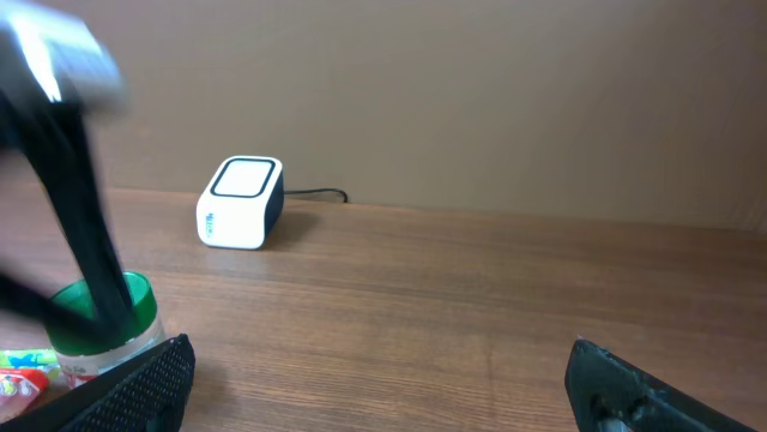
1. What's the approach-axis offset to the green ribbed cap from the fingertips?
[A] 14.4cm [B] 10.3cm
[A]
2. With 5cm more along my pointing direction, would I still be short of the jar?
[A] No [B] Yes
[B]
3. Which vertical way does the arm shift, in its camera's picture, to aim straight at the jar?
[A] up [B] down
[B]
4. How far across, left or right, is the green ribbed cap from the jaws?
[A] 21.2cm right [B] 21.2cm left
[B]
